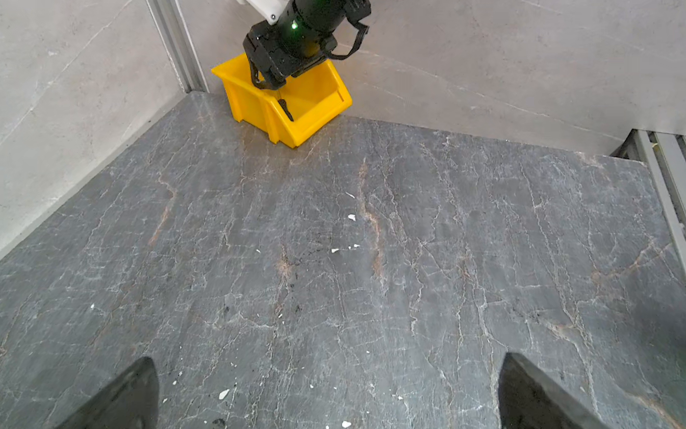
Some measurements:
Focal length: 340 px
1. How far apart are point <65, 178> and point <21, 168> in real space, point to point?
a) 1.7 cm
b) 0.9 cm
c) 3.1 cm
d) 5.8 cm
d
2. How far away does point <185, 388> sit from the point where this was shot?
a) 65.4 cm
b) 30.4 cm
b
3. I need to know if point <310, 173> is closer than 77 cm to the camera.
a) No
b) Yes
b
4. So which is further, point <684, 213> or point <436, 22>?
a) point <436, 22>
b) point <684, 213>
a
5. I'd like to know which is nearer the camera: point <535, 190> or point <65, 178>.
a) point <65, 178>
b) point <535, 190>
b
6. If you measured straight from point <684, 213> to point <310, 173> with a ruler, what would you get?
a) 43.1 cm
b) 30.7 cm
a
